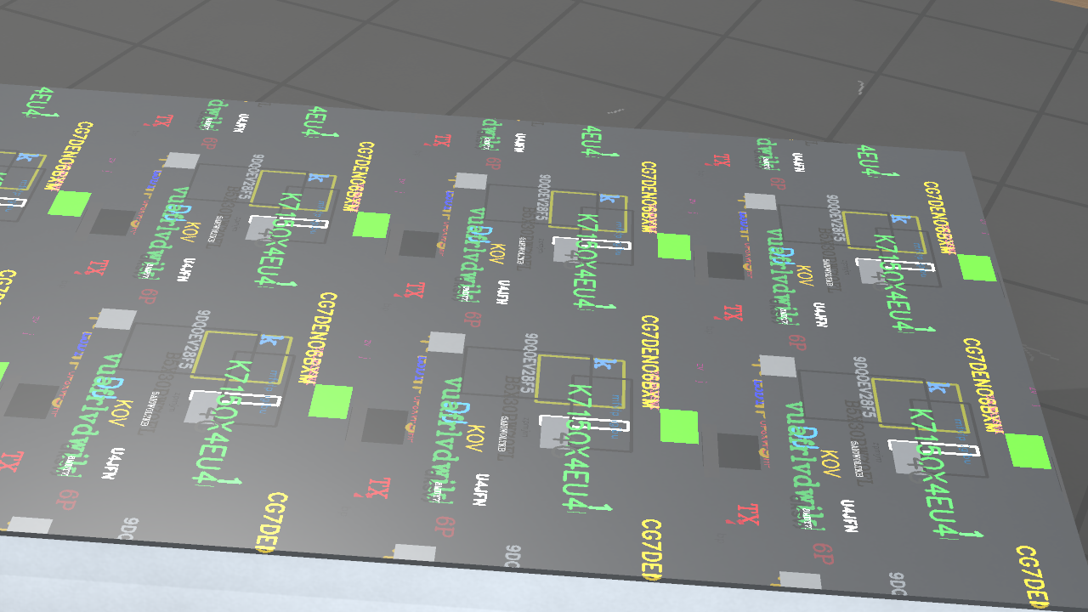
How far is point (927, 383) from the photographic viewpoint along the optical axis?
33.4 cm

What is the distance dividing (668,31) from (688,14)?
1.2cm

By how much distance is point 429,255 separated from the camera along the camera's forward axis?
0.36m

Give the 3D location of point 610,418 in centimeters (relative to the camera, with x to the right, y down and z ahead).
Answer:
(1.1, 1.9, 32.0)

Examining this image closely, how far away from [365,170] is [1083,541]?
6.09 inches

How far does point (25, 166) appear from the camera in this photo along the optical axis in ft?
1.25

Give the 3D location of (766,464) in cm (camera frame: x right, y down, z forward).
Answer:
(3.6, 2.6, 31.2)

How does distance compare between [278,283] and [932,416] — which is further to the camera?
[278,283]

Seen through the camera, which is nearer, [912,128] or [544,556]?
[544,556]

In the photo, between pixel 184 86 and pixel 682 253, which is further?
pixel 184 86

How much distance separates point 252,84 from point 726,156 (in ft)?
0.41

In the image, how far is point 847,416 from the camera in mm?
324

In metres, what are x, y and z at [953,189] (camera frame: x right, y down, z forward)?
(0.083, -0.024, 0.393)

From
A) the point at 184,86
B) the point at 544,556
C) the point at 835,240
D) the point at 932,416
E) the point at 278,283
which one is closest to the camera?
the point at 544,556

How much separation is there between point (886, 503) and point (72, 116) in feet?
0.63

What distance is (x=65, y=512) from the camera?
0.957 feet

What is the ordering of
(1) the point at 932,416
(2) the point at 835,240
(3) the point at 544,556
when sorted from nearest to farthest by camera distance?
(3) the point at 544,556 < (1) the point at 932,416 < (2) the point at 835,240

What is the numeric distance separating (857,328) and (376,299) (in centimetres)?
8.6

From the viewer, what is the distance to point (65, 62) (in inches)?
18.28

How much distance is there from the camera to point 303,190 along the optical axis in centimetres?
37.8

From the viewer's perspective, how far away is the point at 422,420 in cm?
31.7

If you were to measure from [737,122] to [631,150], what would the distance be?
6.6 centimetres

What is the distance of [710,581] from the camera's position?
0.29 metres
